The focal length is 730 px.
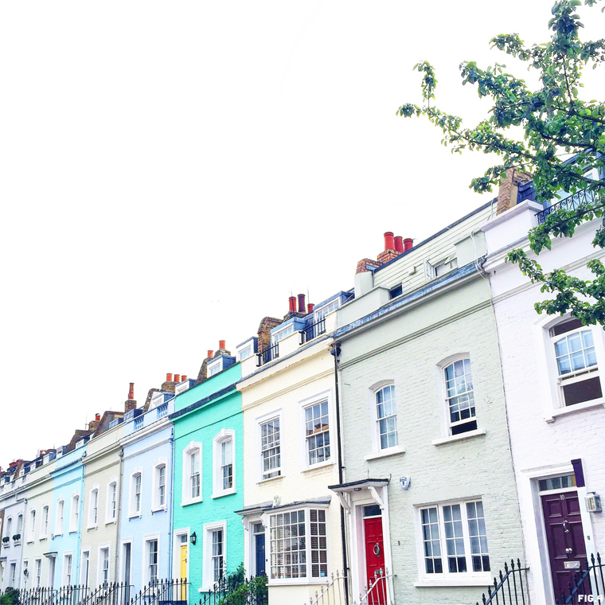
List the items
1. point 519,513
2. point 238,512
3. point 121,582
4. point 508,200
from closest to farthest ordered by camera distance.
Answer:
1. point 519,513
2. point 508,200
3. point 238,512
4. point 121,582

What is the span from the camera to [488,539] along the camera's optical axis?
46.4 feet

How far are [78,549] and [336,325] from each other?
20.9 meters

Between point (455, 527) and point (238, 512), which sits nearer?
point (455, 527)

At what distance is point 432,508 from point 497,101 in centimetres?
921

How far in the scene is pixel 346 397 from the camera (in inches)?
742

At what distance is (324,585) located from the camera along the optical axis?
1794 centimetres

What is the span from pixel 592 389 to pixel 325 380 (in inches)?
327

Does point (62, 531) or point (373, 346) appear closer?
point (373, 346)

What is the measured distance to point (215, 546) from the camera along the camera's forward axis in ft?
77.0

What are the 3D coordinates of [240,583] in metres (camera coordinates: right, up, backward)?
(-1.78, -7.99, -20.77)

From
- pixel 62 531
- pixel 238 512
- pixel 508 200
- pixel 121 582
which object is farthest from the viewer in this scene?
pixel 62 531

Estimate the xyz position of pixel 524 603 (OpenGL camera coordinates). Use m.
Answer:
(4.01, -5.43, -13.14)

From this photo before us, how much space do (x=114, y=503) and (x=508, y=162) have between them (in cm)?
2603

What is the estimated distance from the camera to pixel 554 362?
13.7 metres

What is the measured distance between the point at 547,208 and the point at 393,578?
866 centimetres

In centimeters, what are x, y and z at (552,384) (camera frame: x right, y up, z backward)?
(463, -153, -1353)

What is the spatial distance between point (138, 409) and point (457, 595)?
70.5 feet

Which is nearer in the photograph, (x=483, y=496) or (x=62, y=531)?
(x=483, y=496)

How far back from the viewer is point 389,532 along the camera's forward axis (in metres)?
16.6

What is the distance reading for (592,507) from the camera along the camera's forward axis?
12.2m

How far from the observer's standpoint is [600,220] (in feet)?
42.7

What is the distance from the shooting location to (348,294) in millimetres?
21578
